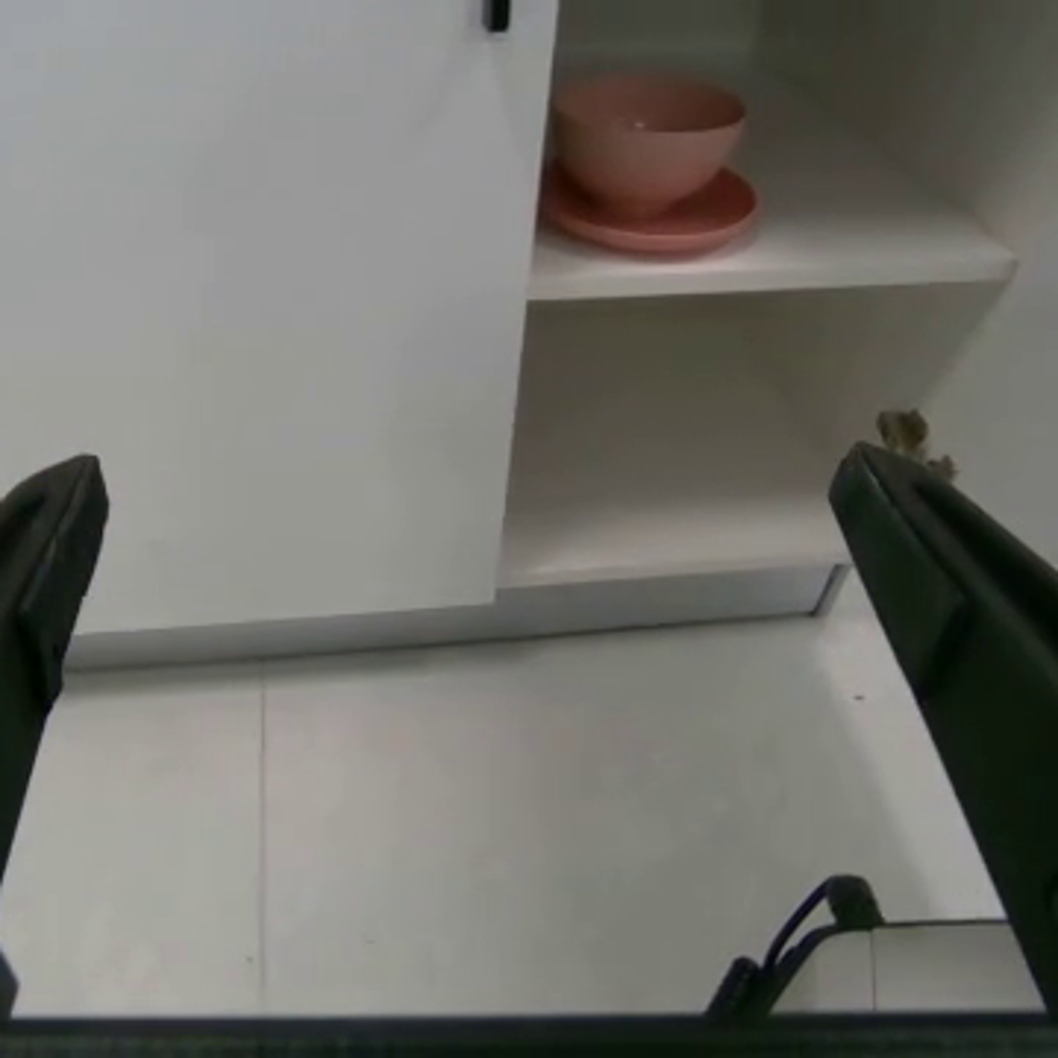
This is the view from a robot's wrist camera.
Width-wise, the large pink bowl located at [636, 136] comes in at 124 mm.
Seen from the camera, the large pink bowl located at [636, 136] lies at a depth of 687 mm.
